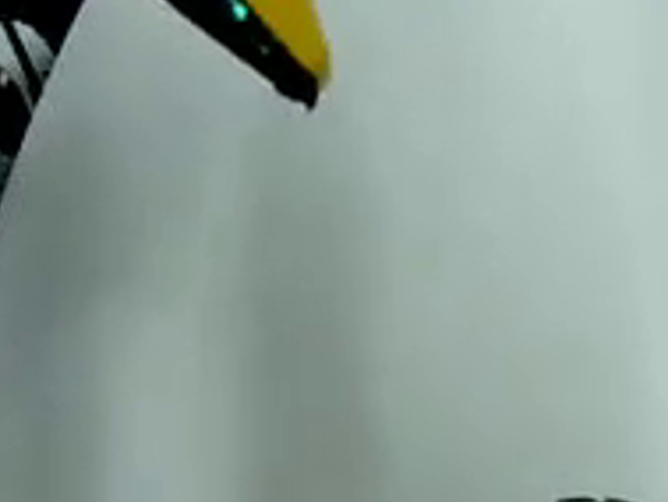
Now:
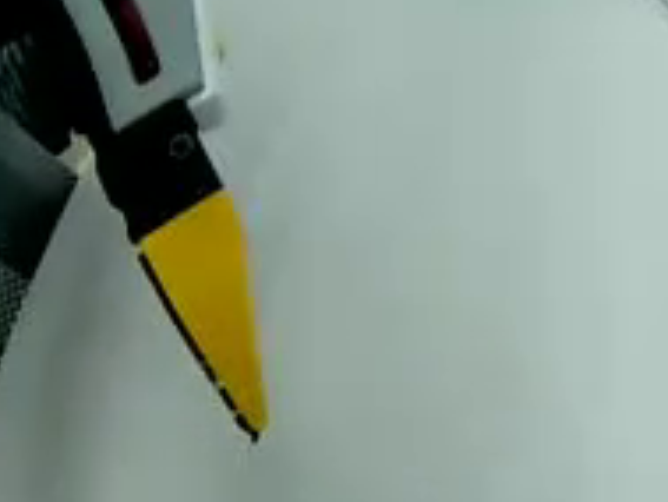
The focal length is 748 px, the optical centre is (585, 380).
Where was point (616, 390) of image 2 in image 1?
out of view
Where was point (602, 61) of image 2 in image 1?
out of view
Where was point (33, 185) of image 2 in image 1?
out of view
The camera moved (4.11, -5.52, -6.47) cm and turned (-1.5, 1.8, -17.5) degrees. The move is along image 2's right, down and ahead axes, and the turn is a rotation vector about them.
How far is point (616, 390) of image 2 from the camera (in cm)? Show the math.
Same point in image 1: out of view, so can't triangulate
Depth: about 24.7 cm
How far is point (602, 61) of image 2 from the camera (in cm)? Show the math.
Same point in image 1: out of view, so can't triangulate
Depth: about 29.5 cm
